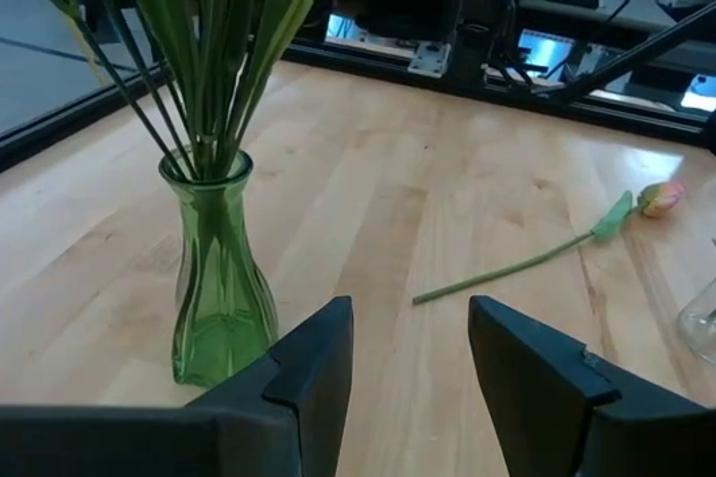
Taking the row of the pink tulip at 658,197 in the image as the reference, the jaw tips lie below it.
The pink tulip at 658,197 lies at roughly 43.6cm from the camera.
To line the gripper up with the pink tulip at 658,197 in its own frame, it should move 27.9cm right and 4.6cm down.
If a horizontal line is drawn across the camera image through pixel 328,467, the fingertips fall above it.
